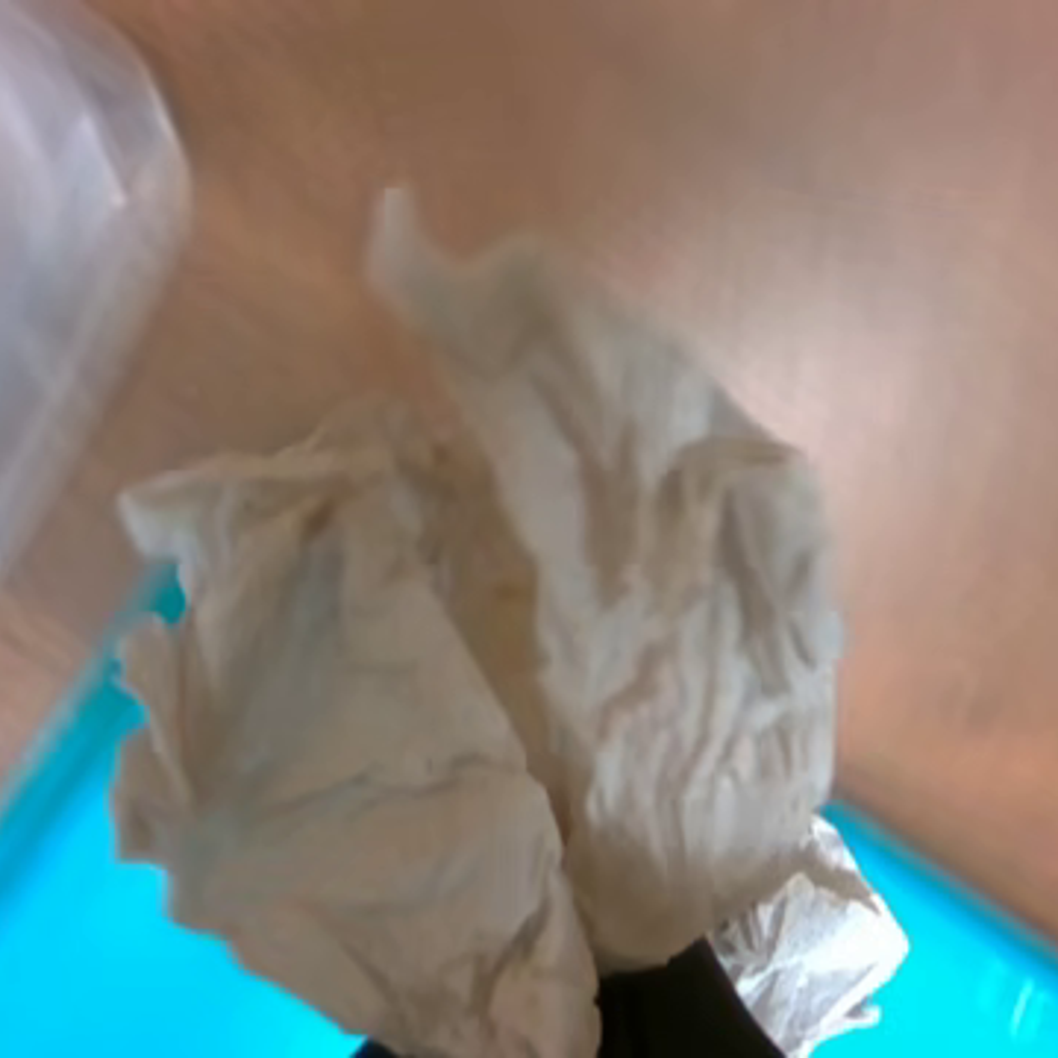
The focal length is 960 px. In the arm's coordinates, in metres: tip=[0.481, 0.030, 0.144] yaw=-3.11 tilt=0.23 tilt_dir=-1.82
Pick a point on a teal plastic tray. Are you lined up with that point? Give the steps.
Teal plastic tray: at (48, 968)
Going straight down, the gripper lands at: (535, 529)
Gap right in the picture ~ -0.135 m
Gap up in the picture ~ -0.126 m
Picture right, in the arm's axes = (cos(yaw), sin(yaw)) = (cos(-3.11), sin(-3.11)) = (-1.000, -0.032)
Picture up, in the arm's axes = (-sin(yaw), cos(yaw)) = (0.032, -1.000)
Move = gap right * picture right + gap up * picture up = -0.135 * (-1.000, -0.032) + (-0.126) * (0.032, -1.000) = (0.131, 0.130) m
Goal = tip + move = (0.481, 0.030) + (0.131, 0.130) = (0.612, 0.160) m
Distance to move = sqrt(0.131**2 + 0.130**2) = 0.185 m
Lined up (within 0.02 m)? 0.185 >= 0.02, so no
